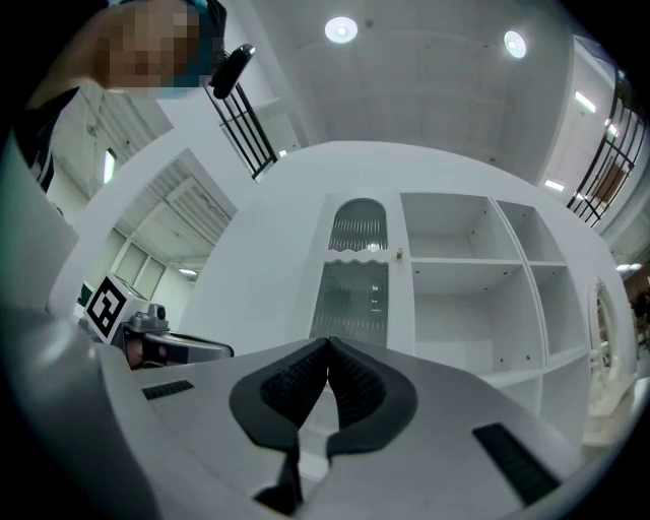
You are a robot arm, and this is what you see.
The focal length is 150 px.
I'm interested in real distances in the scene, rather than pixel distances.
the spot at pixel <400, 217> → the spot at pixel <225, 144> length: 1.81 m
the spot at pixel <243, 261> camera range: 1.01 m
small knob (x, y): <398, 256>
